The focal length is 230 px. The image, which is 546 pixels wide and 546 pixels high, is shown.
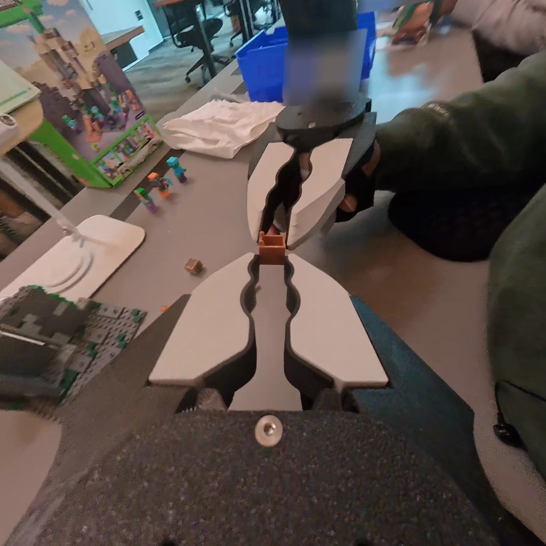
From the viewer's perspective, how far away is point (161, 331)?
0.077m

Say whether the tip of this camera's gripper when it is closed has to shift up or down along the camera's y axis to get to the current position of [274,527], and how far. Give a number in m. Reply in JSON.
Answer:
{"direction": "down", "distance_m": 0.050}

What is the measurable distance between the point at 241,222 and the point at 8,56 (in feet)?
1.320

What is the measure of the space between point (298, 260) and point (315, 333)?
48 millimetres

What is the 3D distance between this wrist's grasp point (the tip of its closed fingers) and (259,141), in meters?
0.114

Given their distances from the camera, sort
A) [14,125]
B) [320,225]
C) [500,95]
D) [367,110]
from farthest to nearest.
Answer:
[14,125] > [500,95] > [367,110] > [320,225]

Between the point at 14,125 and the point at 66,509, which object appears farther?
the point at 14,125

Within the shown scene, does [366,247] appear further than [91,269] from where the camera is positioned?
No

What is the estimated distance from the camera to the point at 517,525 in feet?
0.439

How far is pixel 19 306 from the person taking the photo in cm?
23.3

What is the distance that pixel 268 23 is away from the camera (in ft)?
12.062

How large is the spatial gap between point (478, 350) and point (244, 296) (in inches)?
8.73

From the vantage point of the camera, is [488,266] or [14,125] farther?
[14,125]

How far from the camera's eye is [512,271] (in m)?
0.174

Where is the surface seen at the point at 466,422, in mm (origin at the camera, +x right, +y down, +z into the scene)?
(141, 109, 167)

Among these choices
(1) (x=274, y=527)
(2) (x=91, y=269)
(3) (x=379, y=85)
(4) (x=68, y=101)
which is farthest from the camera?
(3) (x=379, y=85)

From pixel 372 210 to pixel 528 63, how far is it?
0.190 metres

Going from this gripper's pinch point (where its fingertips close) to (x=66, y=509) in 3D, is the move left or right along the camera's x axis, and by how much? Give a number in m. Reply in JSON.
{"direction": "left", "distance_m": 0.033}

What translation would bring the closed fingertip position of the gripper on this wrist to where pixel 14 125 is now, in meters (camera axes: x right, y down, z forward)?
(-0.296, -0.161, 0.120)

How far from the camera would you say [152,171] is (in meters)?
0.490

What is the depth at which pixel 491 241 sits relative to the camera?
0.232 meters

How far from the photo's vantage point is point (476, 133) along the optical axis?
0.759 ft

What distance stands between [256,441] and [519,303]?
0.215 meters

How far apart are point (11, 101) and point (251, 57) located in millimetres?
441

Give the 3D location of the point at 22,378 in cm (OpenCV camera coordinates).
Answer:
(-24.7, 10.4, 22.6)

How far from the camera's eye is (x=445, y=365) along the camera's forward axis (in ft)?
0.643

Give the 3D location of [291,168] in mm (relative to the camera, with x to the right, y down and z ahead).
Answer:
(14, -80, 175)
